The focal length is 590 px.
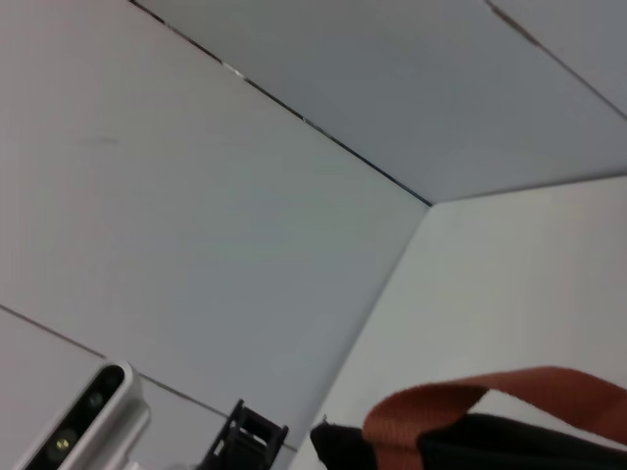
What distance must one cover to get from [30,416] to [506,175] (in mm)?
607

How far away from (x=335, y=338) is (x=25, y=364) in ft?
1.258

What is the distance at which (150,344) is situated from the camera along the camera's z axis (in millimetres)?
738

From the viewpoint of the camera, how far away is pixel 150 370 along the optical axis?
73.8 centimetres

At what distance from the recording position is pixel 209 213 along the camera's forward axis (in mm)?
763

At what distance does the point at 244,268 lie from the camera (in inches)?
30.66

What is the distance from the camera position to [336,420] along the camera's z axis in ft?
2.448

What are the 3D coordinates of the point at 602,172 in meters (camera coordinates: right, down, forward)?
(0.260, -0.059, 0.553)

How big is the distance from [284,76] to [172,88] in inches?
5.79

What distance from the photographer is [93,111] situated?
2.357 feet

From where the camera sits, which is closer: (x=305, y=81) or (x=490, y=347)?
(x=490, y=347)

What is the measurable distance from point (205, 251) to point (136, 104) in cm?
20.0

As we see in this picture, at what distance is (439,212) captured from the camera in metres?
0.814

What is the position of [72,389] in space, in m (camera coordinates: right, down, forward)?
(-0.291, 0.179, 0.704)

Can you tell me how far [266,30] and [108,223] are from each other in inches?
11.75

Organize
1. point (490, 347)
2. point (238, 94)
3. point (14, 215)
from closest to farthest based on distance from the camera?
point (490, 347), point (14, 215), point (238, 94)

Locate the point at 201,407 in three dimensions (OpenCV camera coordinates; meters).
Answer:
(-0.152, 0.218, 0.762)

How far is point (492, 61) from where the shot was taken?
1.604 ft

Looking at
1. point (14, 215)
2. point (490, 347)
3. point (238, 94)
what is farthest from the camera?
point (238, 94)

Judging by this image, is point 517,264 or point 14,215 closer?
point 517,264

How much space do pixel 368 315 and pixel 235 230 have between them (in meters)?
0.225

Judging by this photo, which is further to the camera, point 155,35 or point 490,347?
point 155,35

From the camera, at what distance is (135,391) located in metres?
0.305
